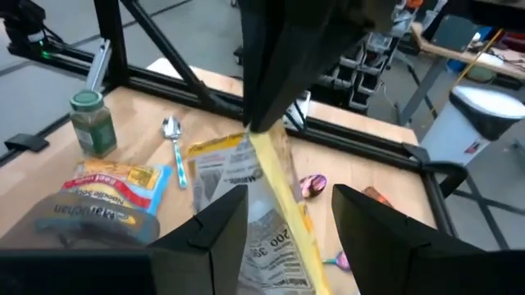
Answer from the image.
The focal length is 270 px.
(1) Should the TCP slide left or right to align with the packet @ (126, 184)?
Solution: left
(2) i need the depth for the packet @ (126, 184)
Roughly is fine.
Solution: 15 inches
